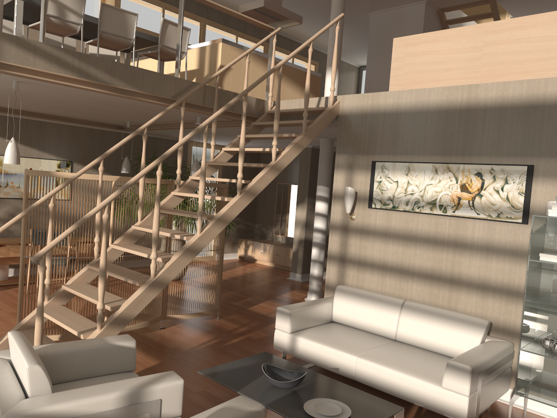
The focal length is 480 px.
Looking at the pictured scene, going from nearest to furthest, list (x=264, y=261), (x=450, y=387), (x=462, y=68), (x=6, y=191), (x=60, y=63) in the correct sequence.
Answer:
1. (x=450, y=387)
2. (x=60, y=63)
3. (x=462, y=68)
4. (x=6, y=191)
5. (x=264, y=261)

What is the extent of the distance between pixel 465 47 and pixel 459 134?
0.87m

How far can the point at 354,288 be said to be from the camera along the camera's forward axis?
464 centimetres

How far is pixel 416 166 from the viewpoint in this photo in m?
4.64

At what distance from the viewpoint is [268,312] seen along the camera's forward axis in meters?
6.32

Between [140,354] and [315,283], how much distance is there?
125 inches

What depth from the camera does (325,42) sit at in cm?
1134

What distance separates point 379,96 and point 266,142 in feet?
12.5

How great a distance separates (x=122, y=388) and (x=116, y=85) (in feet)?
9.81

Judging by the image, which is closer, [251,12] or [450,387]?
[450,387]

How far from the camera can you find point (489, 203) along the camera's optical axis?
418cm

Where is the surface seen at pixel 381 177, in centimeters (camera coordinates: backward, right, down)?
(-490, 104, -32)

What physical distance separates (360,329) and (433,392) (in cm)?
117

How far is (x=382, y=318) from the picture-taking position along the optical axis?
4327 millimetres

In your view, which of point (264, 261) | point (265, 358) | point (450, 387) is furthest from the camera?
point (264, 261)

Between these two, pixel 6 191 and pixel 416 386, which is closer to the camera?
pixel 416 386

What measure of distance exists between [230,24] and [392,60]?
5.72 metres

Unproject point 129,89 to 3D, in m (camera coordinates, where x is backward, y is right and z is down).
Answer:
(-4.60, -1.42, -1.14)

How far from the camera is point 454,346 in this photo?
3.87 metres

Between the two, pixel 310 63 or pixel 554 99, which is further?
pixel 310 63

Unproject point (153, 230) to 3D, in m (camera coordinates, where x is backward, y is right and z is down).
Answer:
(-3.72, -0.96, 0.17)

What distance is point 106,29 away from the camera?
17.5 ft

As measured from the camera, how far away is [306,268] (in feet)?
28.3
